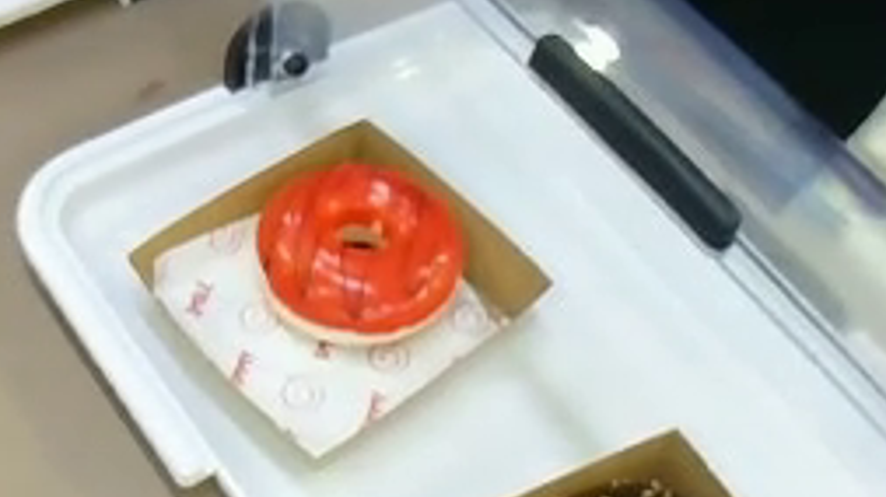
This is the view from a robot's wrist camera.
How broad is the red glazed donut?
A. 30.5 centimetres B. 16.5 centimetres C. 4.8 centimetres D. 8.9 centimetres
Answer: D.
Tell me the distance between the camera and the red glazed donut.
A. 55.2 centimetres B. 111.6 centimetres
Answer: A.
